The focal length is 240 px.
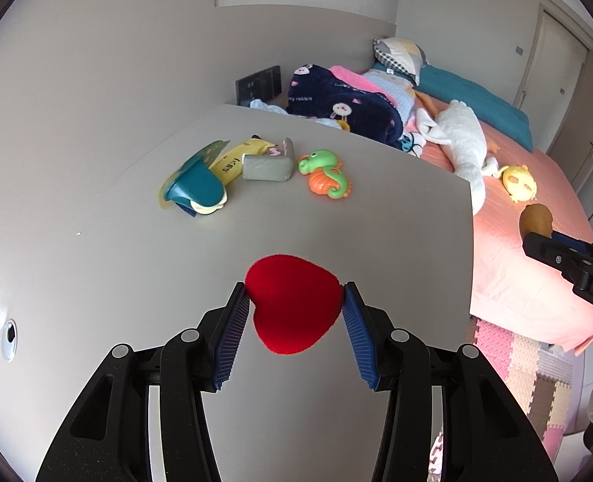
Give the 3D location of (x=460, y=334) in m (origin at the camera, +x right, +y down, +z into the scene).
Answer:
(0.158, 0.091, 0.183)

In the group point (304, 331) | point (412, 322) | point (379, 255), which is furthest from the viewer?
point (379, 255)

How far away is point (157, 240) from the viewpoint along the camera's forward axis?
9.22 inches

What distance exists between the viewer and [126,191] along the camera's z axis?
0.280 metres

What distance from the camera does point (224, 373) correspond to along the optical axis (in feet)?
0.236

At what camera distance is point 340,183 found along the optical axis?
10.33 inches

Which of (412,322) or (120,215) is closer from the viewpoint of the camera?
(412,322)

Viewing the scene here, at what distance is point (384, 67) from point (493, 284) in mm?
1561

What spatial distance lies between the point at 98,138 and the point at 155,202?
14.4 cm

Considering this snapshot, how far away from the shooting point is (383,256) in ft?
0.761

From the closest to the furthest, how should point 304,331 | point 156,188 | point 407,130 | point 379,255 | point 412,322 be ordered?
point 304,331 → point 412,322 → point 379,255 → point 156,188 → point 407,130

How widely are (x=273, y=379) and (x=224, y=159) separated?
25.3 cm

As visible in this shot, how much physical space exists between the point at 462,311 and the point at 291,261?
198 mm

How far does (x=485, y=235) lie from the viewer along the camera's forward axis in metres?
0.648

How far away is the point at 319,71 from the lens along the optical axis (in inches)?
20.00

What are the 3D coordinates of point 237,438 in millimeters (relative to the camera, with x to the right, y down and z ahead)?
(-44, 148, 134)

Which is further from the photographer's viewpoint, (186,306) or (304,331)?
(186,306)

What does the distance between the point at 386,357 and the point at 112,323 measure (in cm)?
23.7

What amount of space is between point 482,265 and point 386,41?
1.591 m

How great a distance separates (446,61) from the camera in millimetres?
1721

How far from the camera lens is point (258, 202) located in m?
0.269

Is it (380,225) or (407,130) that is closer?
(380,225)

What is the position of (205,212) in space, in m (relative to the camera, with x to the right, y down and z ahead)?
(-0.099, -0.031, 0.250)
